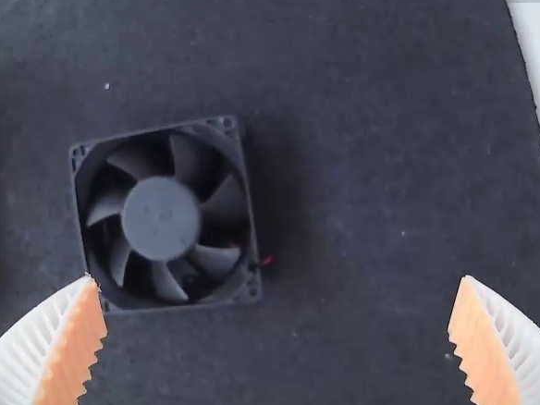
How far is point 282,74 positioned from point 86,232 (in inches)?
5.49

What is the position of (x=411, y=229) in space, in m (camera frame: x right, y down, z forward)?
(0.078, 0.015, 0.270)

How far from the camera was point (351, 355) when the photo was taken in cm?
27.4

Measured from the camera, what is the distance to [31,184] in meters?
0.29

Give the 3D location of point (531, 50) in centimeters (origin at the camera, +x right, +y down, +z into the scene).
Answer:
(16.3, -9.7, 26.5)

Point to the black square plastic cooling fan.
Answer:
[166, 214]

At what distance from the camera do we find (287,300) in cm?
27.7

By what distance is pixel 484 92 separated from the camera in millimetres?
265

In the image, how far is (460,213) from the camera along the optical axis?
0.27 metres

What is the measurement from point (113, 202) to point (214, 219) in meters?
0.06

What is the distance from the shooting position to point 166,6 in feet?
0.91

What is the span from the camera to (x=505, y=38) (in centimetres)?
26.3

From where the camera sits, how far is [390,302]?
272 mm

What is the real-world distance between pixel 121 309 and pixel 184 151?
0.303ft

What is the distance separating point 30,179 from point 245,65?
0.493ft
